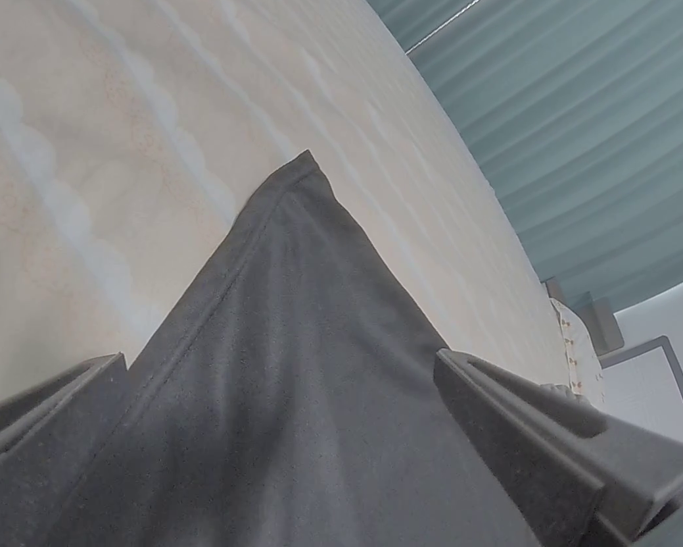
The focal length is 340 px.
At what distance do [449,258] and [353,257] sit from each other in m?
0.245

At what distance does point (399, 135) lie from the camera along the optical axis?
0.481m

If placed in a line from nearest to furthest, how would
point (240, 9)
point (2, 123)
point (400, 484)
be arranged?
point (2, 123) < point (400, 484) < point (240, 9)

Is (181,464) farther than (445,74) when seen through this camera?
No

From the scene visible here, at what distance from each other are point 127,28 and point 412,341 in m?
0.302

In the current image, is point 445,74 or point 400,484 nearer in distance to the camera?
point 400,484

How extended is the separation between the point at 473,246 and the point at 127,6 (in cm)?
58.9

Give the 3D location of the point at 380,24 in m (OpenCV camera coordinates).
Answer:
(0.155, -0.791, 0.926)

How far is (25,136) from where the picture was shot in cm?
9.3

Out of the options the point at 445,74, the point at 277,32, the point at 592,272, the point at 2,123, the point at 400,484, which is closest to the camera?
the point at 2,123

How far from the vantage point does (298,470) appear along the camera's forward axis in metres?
0.158

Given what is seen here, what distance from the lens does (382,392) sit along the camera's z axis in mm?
225

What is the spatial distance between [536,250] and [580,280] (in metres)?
0.339

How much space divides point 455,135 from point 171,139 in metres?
1.048

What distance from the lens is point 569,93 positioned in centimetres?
116.8

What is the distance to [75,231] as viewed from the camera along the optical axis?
0.354 feet

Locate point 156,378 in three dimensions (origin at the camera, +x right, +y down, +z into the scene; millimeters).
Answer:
(-68, 43, 118)

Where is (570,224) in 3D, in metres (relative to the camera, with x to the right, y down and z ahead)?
(1.100, -0.183, 1.497)

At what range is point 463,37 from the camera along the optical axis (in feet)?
3.808

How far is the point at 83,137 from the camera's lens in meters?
0.116

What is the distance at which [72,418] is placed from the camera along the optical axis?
64 millimetres

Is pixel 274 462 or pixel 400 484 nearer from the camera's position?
pixel 274 462

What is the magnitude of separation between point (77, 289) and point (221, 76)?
0.178 meters
